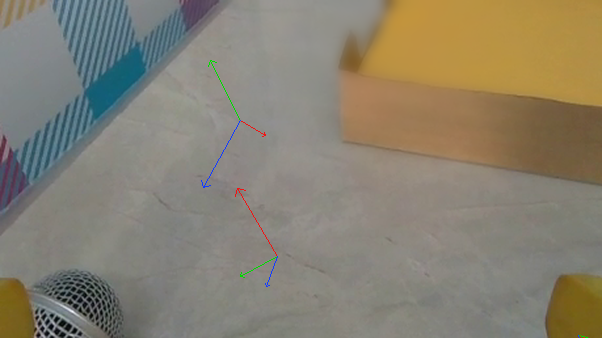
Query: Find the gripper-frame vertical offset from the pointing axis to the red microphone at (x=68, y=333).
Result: 9.5cm down.
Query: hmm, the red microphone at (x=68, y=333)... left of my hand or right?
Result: Left.
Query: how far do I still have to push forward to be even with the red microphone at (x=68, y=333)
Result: 7.5cm.
